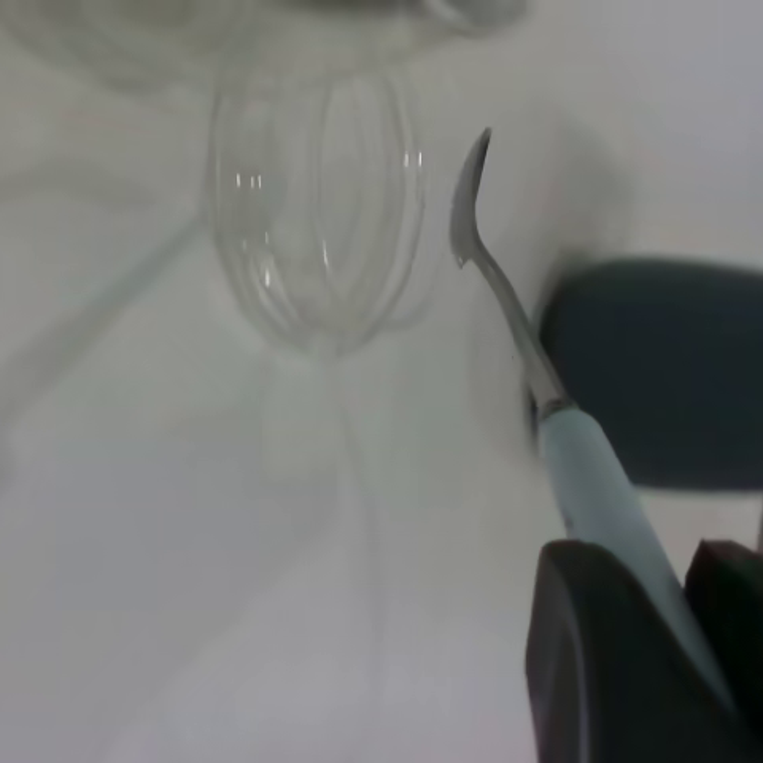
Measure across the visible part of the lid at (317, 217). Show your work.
Real size ~ 7.3 cm
Endpoints: (309, 88), (326, 353)
Size in the image = sqrt((326 - 309)**2 + (353 - 88)**2) = 266 px
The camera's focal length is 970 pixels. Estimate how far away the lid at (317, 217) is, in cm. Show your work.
Depth = focal length * real size / size in the image = 970 * 7.3 / 266 = 26.6 cm
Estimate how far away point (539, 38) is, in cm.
37.0
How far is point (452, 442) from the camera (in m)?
0.348
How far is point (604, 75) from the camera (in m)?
0.426
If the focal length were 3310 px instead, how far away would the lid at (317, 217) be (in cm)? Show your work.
Depth = focal length * real size / size in the image = 3310 * 7.3 / 266 = 90.8 cm
